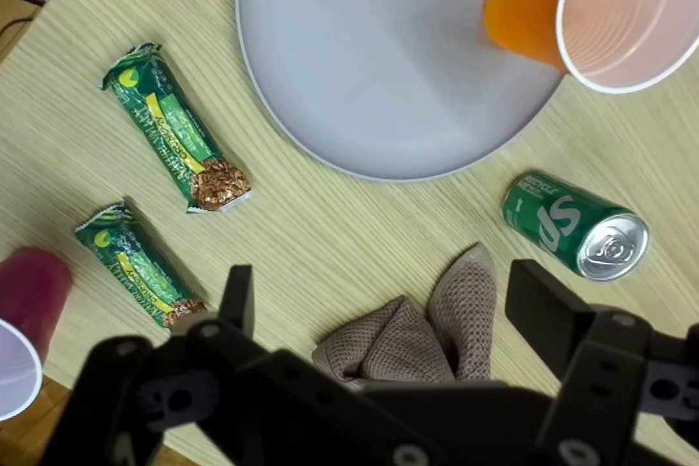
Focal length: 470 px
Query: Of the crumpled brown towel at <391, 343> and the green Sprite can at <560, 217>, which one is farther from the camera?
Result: crumpled brown towel
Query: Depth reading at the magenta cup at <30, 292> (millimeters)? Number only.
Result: 339
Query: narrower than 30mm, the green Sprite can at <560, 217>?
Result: No.
